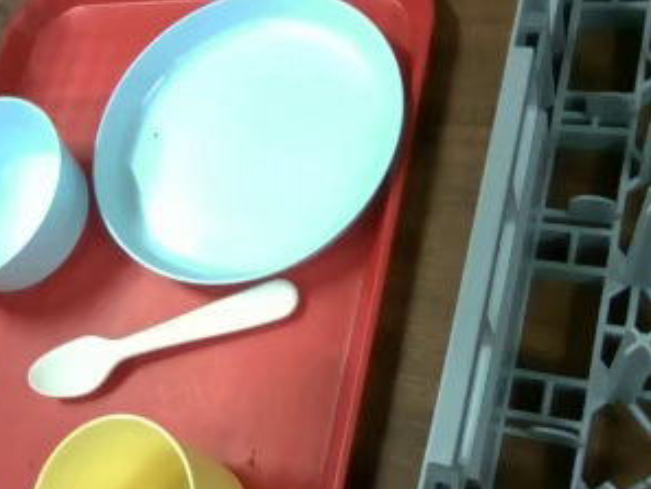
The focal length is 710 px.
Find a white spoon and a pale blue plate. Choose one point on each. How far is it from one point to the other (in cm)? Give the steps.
White spoon: at (69, 371), depth: about 39.2 cm
Pale blue plate: at (248, 134), depth: about 41.2 cm
Gap across the image: about 16.7 cm
Depth gap = 41.2 - 39.2 = 2.0 cm
Total distance = sqrt(gap across the image^2 + depth gap^2) = sqrt(16.7^2 + 2.0^2) = 16.8 cm
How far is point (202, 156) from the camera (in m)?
0.418
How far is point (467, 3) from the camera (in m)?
0.397
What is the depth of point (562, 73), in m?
0.350
